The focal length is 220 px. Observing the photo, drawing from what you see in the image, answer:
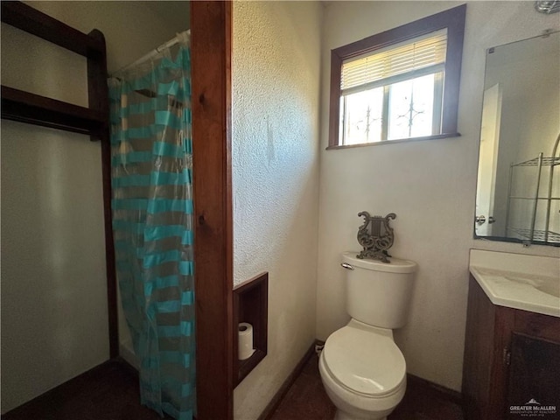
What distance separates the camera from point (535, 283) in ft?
3.23

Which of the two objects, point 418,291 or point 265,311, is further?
point 418,291

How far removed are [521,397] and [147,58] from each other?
2.16 metres

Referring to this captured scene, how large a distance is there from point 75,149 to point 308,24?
5.36 ft

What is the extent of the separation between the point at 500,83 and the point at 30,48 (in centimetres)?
245

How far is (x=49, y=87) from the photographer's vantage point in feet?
3.94

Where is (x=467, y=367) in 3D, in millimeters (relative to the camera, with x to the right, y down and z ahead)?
(1003, 839, 1157)

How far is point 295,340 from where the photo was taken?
56.1 inches

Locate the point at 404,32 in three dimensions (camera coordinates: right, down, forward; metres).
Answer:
(0.76, -1.09, 1.33)

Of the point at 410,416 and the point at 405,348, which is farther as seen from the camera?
the point at 405,348

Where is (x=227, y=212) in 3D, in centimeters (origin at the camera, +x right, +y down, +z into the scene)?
(-19, 1, 81)

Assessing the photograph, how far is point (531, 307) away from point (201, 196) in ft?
4.04

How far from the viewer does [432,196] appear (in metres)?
1.29

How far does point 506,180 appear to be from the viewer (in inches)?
44.2

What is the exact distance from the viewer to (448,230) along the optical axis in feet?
4.11

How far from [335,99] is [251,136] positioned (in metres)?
0.96

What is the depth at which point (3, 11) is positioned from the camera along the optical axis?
0.98 m

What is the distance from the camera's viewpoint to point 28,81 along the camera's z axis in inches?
44.5

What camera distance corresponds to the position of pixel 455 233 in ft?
4.06

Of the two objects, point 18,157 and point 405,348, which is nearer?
point 18,157

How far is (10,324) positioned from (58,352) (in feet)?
1.01
